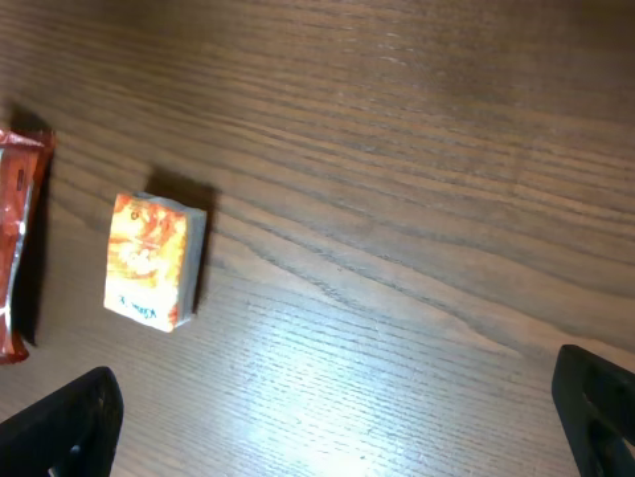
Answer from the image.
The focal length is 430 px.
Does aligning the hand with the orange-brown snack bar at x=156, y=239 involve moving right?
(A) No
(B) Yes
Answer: (A) No
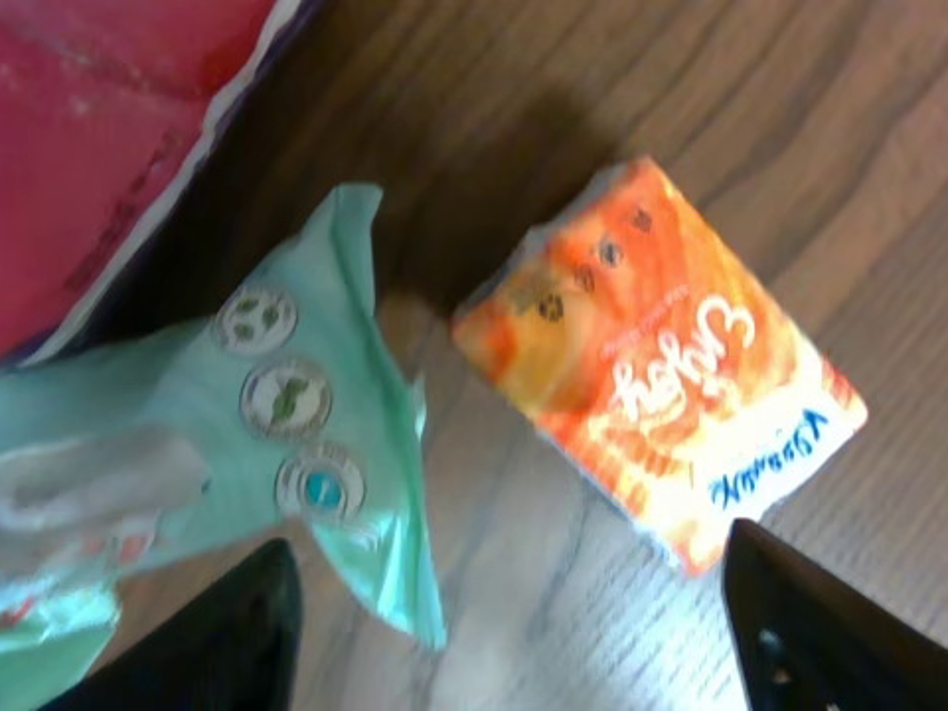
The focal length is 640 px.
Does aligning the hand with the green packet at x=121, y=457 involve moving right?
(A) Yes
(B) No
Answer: (B) No
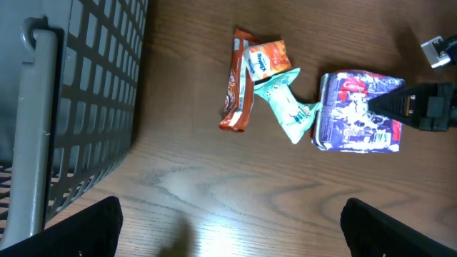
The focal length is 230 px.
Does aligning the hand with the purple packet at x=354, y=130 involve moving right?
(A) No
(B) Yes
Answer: (B) Yes
